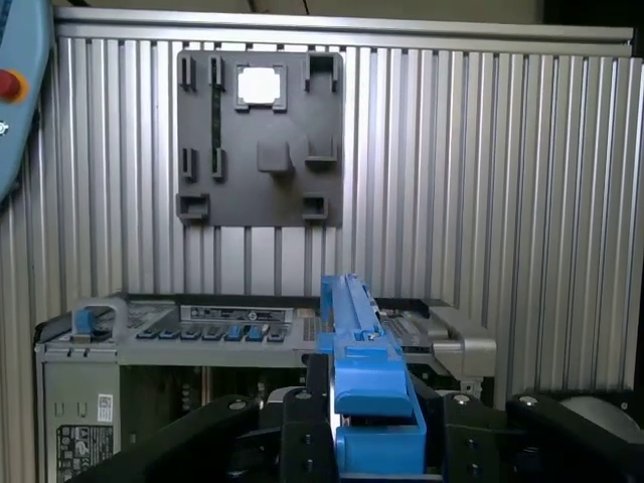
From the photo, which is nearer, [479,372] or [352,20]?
[479,372]

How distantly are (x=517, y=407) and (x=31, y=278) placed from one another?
1.873ft

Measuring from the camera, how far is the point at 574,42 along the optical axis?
1.702 feet

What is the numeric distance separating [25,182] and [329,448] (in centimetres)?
56.1

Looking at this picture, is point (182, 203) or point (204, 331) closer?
point (204, 331)

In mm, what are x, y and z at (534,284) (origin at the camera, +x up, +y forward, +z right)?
(-50, 534, 287)

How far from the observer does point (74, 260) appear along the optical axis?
49.9 centimetres

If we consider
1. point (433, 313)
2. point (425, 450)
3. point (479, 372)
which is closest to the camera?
point (425, 450)

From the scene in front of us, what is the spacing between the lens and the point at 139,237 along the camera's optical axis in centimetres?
50.1

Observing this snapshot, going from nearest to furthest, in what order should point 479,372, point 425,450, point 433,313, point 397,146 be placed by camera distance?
point 425,450 < point 479,372 < point 433,313 < point 397,146

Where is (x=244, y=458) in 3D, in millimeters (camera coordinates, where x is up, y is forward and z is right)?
(-58, 109, -21)

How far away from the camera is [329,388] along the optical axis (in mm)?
127

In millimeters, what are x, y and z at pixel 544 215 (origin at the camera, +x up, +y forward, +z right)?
(42, 529, 299)

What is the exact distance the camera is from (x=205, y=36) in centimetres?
50.2

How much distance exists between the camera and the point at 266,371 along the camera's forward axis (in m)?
0.482

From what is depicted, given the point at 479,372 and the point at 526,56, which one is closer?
the point at 479,372

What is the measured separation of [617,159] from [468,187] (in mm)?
204

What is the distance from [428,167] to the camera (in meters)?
0.527

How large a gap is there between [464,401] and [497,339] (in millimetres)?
467

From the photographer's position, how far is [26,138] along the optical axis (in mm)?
466

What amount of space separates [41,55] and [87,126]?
0.281 ft

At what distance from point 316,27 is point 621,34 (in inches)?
15.58

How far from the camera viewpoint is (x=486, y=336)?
36.5 centimetres
